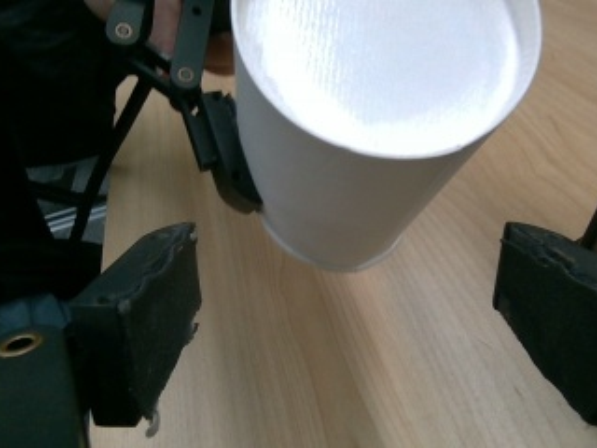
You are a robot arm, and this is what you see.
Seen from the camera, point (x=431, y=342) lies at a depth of 0.208m.
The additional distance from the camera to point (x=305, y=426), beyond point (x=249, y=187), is 0.061m.
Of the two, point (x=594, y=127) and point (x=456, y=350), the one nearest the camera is point (x=456, y=350).
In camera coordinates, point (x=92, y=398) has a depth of 0.067m.
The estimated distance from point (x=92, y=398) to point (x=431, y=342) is 0.178m.
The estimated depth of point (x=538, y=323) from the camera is 0.080m.
